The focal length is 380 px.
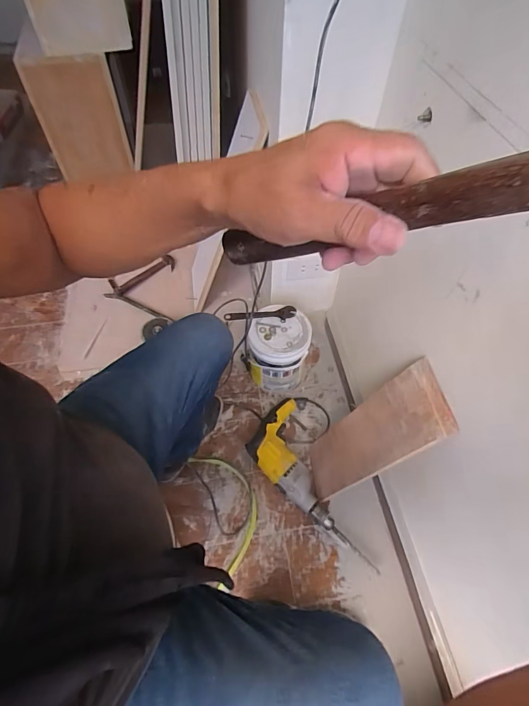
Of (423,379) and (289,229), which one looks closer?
(289,229)

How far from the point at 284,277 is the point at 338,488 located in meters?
0.55

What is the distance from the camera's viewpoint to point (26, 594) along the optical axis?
0.742ft

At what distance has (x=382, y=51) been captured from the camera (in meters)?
0.59

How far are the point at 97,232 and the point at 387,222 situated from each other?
242mm

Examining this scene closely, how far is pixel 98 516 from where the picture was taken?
32.7 cm

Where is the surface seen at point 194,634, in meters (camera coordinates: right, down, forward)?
(-0.079, 0.315, 0.470)

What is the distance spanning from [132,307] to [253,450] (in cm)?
64.5

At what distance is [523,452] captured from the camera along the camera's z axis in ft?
1.60

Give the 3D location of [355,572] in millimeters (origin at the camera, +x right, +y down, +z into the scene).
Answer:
(203, 484, 914)

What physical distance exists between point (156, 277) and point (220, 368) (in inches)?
27.94

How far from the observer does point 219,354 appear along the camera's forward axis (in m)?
0.71

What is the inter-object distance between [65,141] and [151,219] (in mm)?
1357

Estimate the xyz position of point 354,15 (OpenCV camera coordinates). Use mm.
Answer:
(143, -539, 560)

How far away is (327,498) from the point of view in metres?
0.94

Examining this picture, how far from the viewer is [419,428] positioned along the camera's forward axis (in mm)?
672

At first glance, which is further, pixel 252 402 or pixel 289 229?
pixel 252 402

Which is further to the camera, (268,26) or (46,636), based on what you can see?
(268,26)

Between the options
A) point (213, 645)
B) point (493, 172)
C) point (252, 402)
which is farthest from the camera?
point (252, 402)

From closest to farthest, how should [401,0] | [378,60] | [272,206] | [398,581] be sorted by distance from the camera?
[272,206], [401,0], [378,60], [398,581]

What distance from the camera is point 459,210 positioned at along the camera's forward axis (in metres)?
0.18

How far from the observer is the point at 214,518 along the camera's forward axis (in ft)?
3.19
